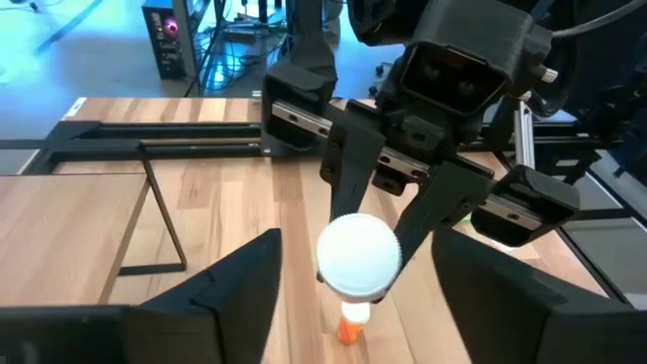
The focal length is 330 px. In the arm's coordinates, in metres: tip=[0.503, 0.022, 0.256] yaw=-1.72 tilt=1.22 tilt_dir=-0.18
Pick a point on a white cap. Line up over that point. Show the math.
White cap: at (356, 253)
Going straight down, the gripper lands at: (356, 242)
Gap right in the image ~ -0.002 m
Gap up in the image ~ -0.008 m
Image right, in the arm's axes = (cos(yaw), sin(yaw)) = (cos(-1.72), sin(-1.72)) = (-0.149, -0.989)
Image up, in the arm's axes = (-sin(yaw), cos(yaw)) = (0.989, -0.149)
Move = gap right * image right + gap up * image up = -0.002 * (-0.149, -0.989) + (-0.008) * (0.989, -0.149) = (-0.008, 0.003) m
Goal = tip + move = (0.503, 0.022) + (-0.008, 0.003) = (0.495, 0.025) m
Length of the move = sqrt((-0.008)**2 + 0.003**2) = 0.009 m
Already lined up (within 0.02 m)? 0.009 < 0.02, so yes
